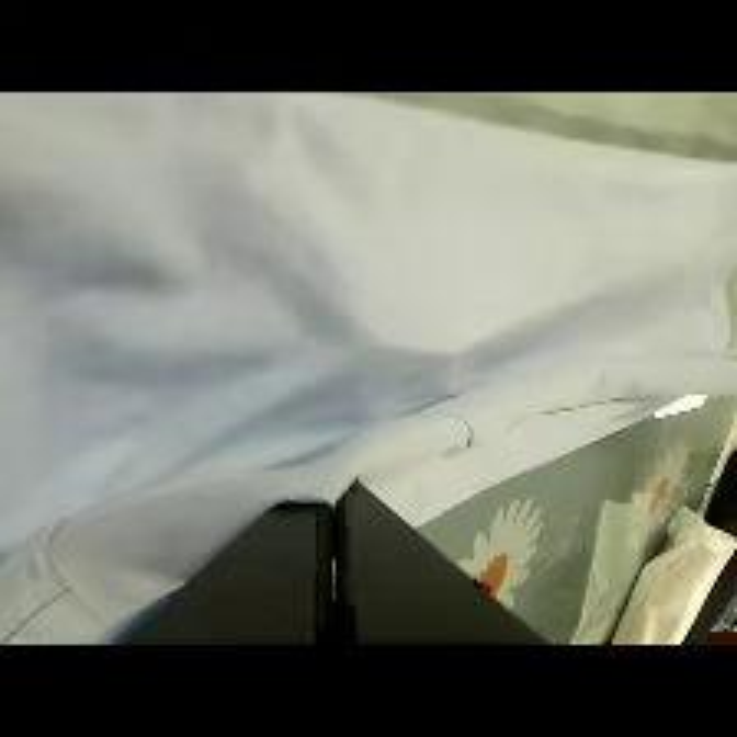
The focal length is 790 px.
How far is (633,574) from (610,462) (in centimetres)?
22.0

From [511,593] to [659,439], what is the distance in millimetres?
222

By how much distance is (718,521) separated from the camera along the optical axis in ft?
3.06

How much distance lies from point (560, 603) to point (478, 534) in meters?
0.21

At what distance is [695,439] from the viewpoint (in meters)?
0.77

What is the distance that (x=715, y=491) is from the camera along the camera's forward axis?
2.977ft

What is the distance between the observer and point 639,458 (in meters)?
0.66

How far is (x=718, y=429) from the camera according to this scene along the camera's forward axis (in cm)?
81.9

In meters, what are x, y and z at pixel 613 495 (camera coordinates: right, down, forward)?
(0.222, 0.094, 0.649)

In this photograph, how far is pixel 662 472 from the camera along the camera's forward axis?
72.7 cm

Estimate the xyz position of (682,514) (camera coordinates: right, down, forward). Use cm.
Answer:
(35.3, 13.9, 82.2)

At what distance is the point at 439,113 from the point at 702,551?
659 mm

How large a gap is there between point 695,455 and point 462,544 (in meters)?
0.42

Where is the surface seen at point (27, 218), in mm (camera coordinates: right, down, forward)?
(-84, -43, 209)

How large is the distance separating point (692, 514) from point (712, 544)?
1.35 inches

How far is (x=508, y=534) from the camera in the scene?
0.52m

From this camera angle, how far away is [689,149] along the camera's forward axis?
50.1 cm

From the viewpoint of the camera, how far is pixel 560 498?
56.4 cm
